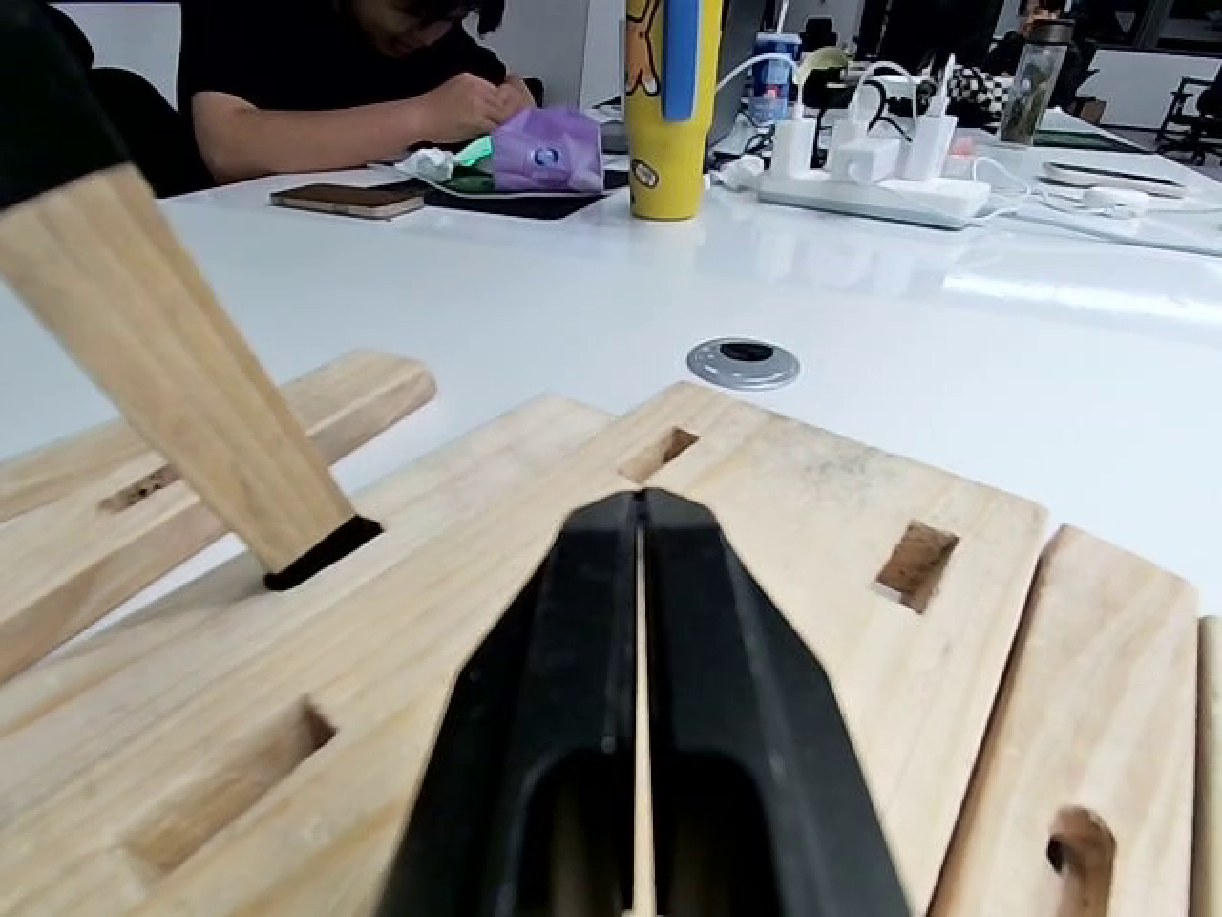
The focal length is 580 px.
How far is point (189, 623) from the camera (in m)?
0.137
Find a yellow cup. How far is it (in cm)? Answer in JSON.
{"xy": [673, 39], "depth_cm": 44.9}
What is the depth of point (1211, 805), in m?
0.106
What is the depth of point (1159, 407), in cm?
27.2
